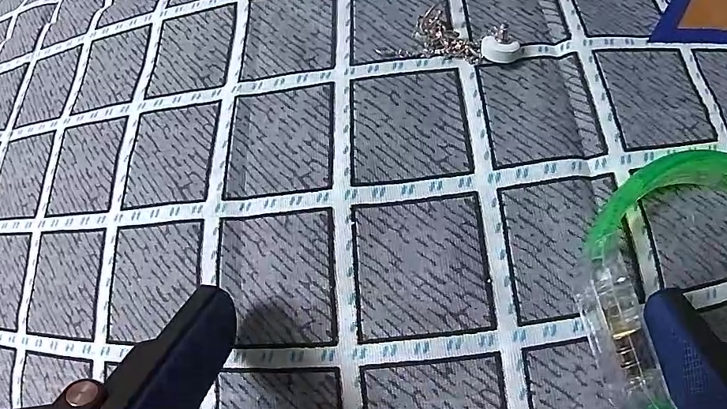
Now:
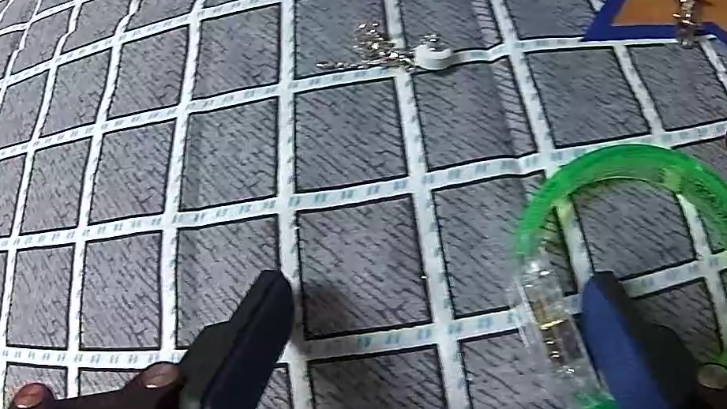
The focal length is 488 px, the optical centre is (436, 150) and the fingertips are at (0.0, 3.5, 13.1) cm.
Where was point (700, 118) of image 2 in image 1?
out of view
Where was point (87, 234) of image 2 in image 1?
[119, 220]
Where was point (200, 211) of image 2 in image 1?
[246, 200]
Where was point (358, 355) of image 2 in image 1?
[416, 361]
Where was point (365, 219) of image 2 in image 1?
[426, 216]
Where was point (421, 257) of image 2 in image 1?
[486, 259]
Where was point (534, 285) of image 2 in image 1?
[609, 292]
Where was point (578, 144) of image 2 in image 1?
[647, 147]
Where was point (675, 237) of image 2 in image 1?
out of view
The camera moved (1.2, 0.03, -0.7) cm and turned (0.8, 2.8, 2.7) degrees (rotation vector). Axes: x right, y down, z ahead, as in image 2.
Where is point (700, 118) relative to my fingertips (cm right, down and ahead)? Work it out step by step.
Match in image 1: out of view, so can't triangulate
Depth ≈ 14.8 cm
Right of the camera ≈ 8.9 cm
Down from the camera ≈ -1.1 cm
Offset = (right, down, depth) - fingertips = (8.9, -1.1, 14.8) - (0.0, 3.5, 13.1) = (8.9, -4.6, 1.7) cm
Between the fingers? no
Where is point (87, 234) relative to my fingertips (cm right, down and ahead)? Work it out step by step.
Match in image 1: (119, 220)
Lens distortion: too large to triangulate
Depth ≈ 13.2 cm
Right of the camera ≈ -11.8 cm
Down from the camera ≈ 2.9 cm
Offset = (right, down, depth) - fingertips = (-11.8, 2.9, 13.2) - (0.0, 3.5, 13.1) = (-11.8, -0.6, 0.1) cm
Between the fingers? no
